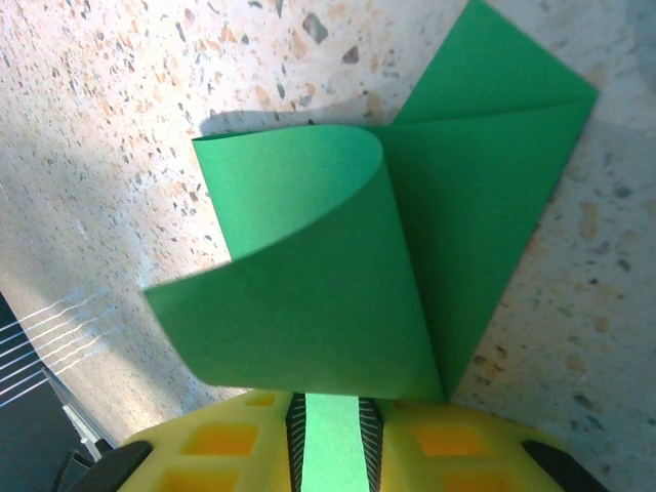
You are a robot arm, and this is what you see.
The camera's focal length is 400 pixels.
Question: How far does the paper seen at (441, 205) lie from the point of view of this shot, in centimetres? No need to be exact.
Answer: That's 6 centimetres.

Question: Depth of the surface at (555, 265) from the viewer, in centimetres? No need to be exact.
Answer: It's about 5 centimetres away.

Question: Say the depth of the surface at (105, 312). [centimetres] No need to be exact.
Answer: The surface at (105, 312) sits about 22 centimetres away.

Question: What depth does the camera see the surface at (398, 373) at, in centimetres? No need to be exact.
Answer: Maybe 7 centimetres.

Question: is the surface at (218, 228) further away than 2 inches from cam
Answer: yes

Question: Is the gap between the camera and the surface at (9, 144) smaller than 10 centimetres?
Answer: no

